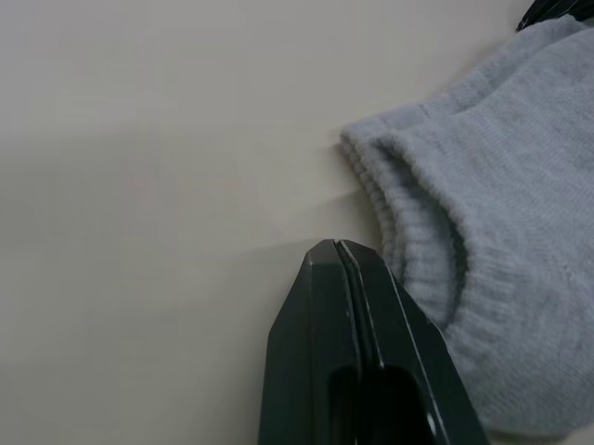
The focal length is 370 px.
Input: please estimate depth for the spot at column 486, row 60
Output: Looks like 13.8 centimetres.
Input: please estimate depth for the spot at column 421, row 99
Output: Looks like 12.9 centimetres.
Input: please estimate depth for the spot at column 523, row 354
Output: Looks like 7.5 centimetres.
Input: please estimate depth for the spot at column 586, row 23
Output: Looks like 15.8 centimetres.
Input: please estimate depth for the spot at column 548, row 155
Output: Looks like 11.4 centimetres.
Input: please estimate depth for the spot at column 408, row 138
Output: Looks like 9.8 centimetres.
